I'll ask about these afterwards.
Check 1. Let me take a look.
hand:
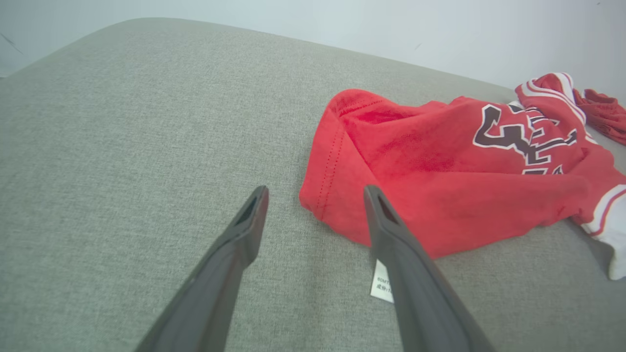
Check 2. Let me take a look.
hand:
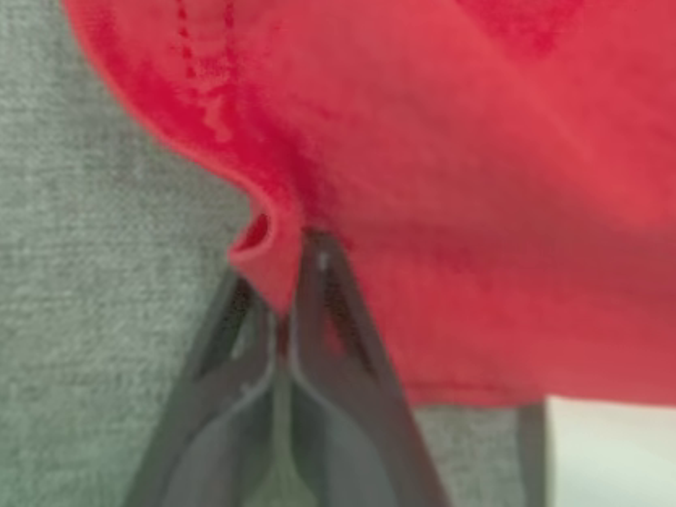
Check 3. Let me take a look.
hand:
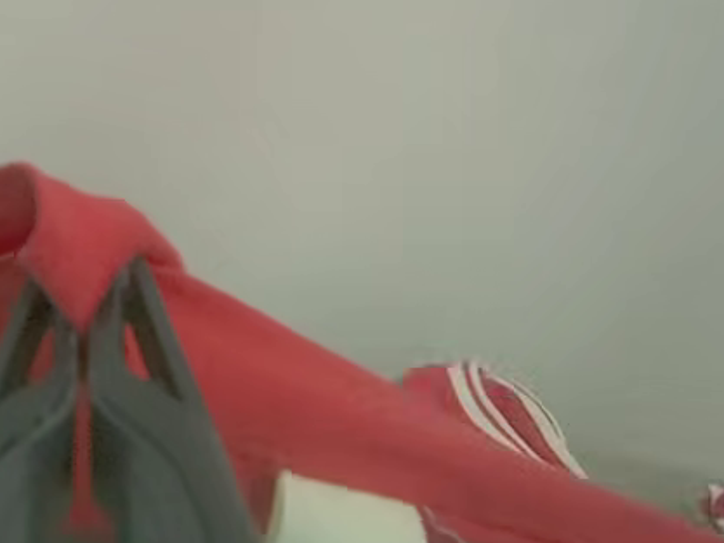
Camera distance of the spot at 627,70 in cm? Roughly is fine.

62 cm.

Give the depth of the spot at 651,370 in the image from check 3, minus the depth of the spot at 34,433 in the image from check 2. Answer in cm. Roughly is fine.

72 cm.

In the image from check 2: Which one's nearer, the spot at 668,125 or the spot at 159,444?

The spot at 159,444.

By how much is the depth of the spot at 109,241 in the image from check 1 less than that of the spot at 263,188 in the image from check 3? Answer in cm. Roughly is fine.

39 cm.

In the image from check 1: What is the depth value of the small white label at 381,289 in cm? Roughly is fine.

15 cm.

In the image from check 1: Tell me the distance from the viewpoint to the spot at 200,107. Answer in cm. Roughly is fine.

22 cm.

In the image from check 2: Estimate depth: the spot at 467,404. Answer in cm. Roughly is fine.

11 cm.

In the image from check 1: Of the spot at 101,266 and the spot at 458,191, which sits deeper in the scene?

The spot at 458,191.

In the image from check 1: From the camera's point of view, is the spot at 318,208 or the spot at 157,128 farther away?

The spot at 157,128.

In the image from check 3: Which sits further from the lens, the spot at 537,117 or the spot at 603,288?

The spot at 603,288.

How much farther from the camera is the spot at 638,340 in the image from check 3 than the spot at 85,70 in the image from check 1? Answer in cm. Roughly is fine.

55 cm.

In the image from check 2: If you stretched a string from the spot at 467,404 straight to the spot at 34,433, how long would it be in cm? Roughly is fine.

6 cm.

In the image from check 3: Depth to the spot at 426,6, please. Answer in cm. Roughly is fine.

52 cm.

